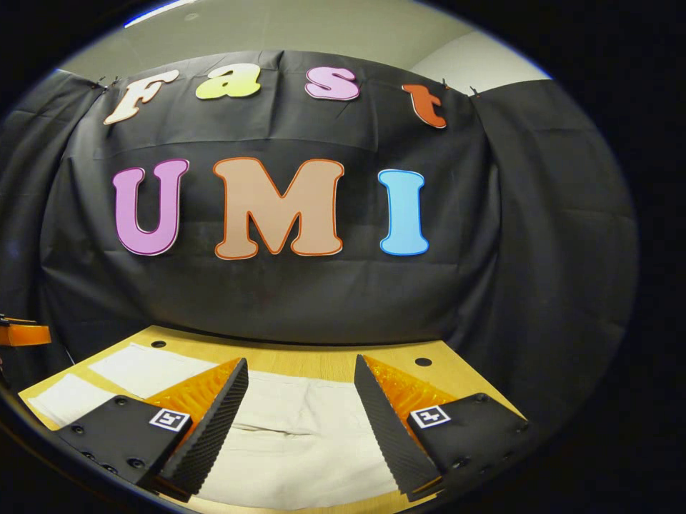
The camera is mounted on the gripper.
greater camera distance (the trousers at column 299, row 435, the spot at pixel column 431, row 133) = spot at pixel column 431, row 133
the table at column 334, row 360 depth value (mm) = 614
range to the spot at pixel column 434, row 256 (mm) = 715
